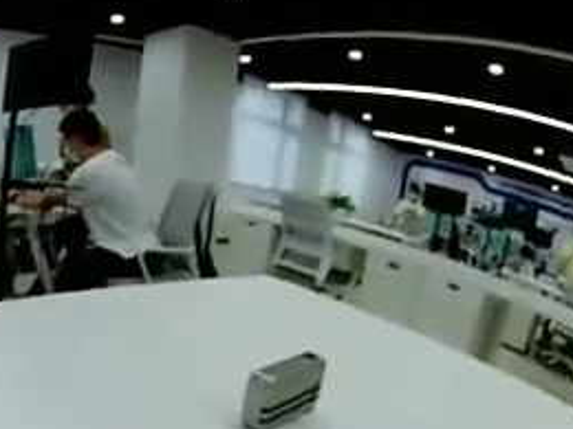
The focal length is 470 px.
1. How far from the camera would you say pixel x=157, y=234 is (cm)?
About 251.6 cm.
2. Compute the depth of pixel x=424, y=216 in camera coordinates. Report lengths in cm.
I'd say 563.5 cm.
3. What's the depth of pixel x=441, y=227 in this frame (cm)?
Pixel x=441, y=227 sits about 549.5 cm away.
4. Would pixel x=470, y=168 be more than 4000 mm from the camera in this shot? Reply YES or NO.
YES
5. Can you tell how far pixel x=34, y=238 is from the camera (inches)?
Its depth is about 87.4 in.
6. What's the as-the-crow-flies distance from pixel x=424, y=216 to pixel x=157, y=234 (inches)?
Roughly 155.0 in.
